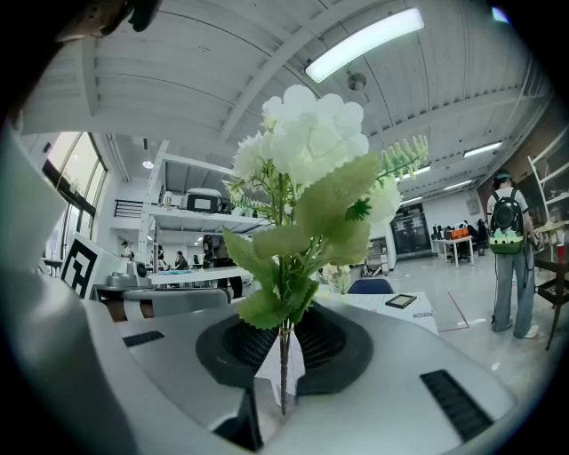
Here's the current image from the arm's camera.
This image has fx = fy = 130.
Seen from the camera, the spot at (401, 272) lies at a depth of 3.64 m.
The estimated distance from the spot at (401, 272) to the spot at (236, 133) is 5.84 m.
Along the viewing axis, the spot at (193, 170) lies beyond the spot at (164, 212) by 0.27 m.
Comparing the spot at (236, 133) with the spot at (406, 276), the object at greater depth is the spot at (406, 276).
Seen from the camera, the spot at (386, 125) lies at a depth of 1.60 m.
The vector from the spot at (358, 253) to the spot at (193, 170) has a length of 1.35 m.
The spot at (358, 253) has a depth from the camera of 0.08 m.
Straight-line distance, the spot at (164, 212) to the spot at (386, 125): 3.08 m.
